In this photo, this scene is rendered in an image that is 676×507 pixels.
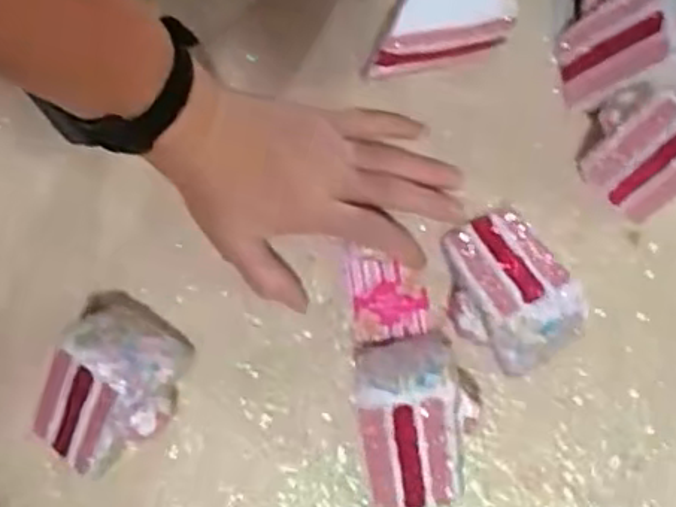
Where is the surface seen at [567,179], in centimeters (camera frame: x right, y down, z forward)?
(13.8, -4.4, 52.5)

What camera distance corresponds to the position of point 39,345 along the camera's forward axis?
0.523 m

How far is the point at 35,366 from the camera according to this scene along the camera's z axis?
1.709 ft

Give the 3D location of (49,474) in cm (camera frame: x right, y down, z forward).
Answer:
(-16.2, 12.4, 51.1)

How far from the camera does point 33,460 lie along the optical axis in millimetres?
515

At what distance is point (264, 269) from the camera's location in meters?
0.501

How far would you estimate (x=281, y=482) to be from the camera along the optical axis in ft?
1.678

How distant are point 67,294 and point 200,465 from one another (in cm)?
12.6

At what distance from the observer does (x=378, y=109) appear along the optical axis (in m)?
0.534

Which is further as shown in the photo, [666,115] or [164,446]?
[164,446]

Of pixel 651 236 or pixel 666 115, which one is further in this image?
pixel 651 236

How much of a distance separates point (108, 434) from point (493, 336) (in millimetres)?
208

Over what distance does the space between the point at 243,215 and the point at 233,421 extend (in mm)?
120

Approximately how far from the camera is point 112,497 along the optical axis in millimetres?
508

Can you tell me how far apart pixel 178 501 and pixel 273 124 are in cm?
22.1

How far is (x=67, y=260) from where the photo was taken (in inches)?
20.79

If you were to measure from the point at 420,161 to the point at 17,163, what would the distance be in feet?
0.790

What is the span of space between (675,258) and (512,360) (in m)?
0.133

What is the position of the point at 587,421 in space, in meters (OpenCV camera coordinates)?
(0.144, 0.097, 0.509)

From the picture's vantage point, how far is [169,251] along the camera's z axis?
0.526 m

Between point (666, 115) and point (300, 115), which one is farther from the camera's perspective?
point (300, 115)
